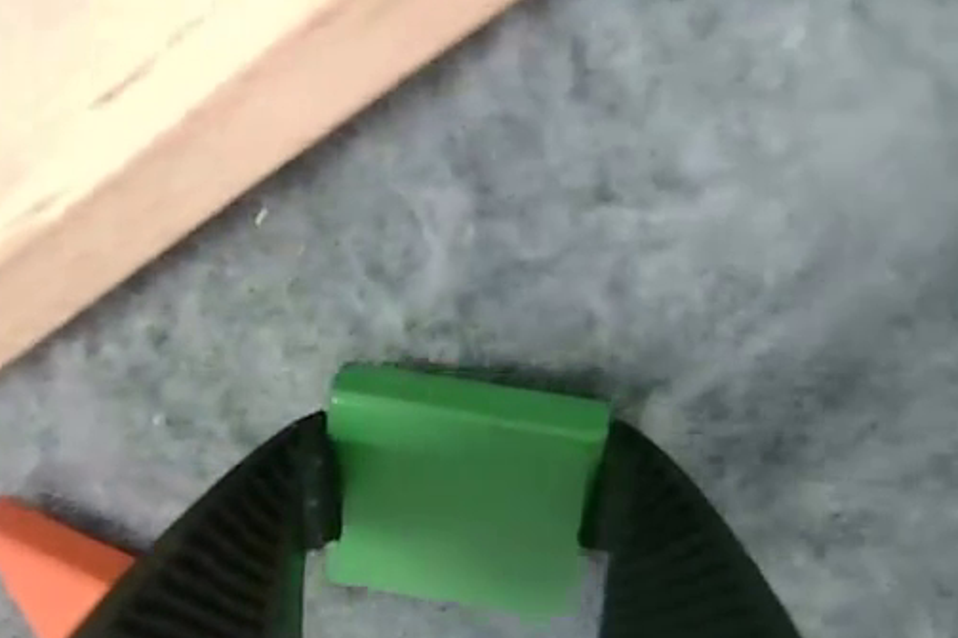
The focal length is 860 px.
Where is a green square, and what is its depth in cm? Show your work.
Location: (465, 475)
Endpoints: (341, 471), (582, 512)
Span in pixels = √((582 − 341)² + (512 − 471)²) = 244 px
Actual span ≈ 3.3 cm
Depth = focal length × actual span ÷ span in pixels = 860 × 3.3 ÷ 244 = 11.6 cm
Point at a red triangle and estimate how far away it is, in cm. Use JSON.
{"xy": [54, 570], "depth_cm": 13.2}
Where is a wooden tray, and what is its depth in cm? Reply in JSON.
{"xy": [84, 65], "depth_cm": 9.9}
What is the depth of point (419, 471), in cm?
11.4
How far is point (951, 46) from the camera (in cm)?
9.3
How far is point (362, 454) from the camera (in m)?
0.115
